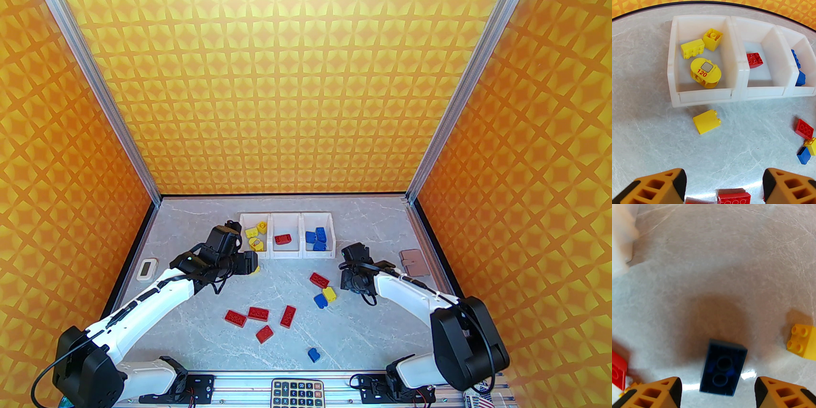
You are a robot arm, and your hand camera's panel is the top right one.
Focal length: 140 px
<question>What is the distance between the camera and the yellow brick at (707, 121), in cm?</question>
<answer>Roughly 22.8 cm</answer>
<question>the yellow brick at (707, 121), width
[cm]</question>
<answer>Roughly 4.1 cm</answer>
